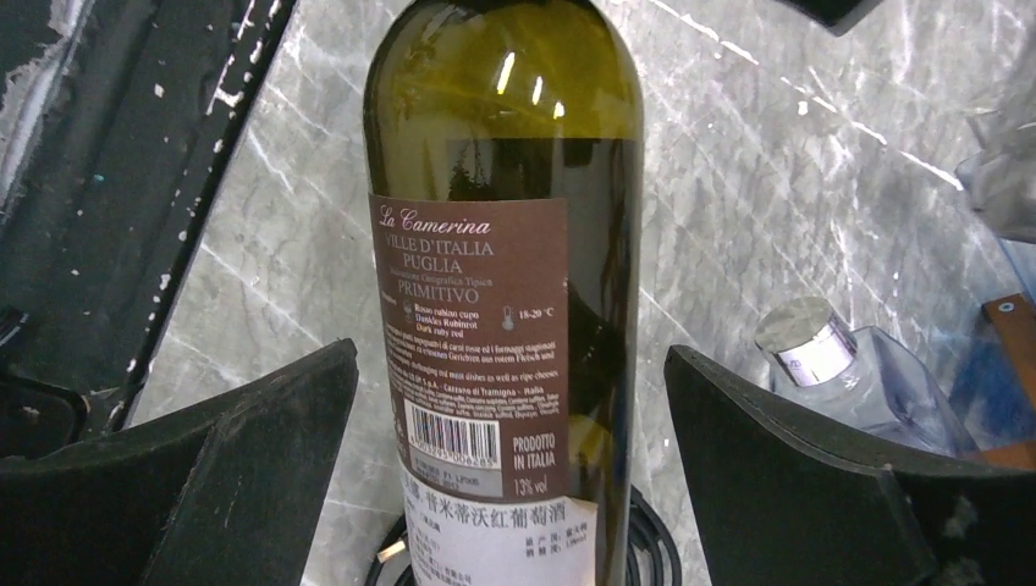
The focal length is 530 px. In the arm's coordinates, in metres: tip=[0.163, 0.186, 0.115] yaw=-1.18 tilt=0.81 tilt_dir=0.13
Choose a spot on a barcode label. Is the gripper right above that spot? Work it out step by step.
Barcode label: at (458, 440)
Spot straight below the gripper: (507, 356)
Error right in the picture ≈ -0.016 m
Error up in the picture ≈ -0.017 m
Picture right, in the arm's axes = (cos(yaw), sin(yaw)) = (cos(-1.18), sin(-1.18)) = (0.381, -0.925)
Picture up, in the arm's axes = (-sin(yaw), cos(yaw)) = (0.925, 0.381)
Move = error right · picture right + error up · picture up = -0.016 · (0.381, -0.925) + (-0.017) · (0.925, 0.381) = (-0.022, 0.008) m
Goal = tip + move = (0.163, 0.186) + (-0.022, 0.008) = (0.141, 0.194) m
Distance to move = √((-0.022)² + 0.008²) = 0.023 m
Lined up (within 0.02 m)? 0.023 ≥ 0.02, so no
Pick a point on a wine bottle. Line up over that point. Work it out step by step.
Wine bottle: at (505, 109)
Spot straight below the gripper: (507, 356)
Error right in the picture ≈ -0.006 m
Error up in the picture ≈ 0.061 m
Picture right, in the arm's axes = (cos(yaw), sin(yaw)) = (cos(-1.18), sin(-1.18)) = (0.381, -0.925)
Picture up, in the arm's axes = (-sin(yaw), cos(yaw)) = (0.925, 0.381)
Move = error right · picture right + error up · picture up = -0.006 · (0.381, -0.925) + 0.061 · (0.925, 0.381) = (0.054, 0.029) m
Goal = tip + move = (0.163, 0.186) + (0.054, 0.029) = (0.217, 0.215) m
Distance to move = √(0.054² + 0.029²) = 0.061 m
Lined up already (within 0.02 m)? 0.061 ≥ 0.02, so no
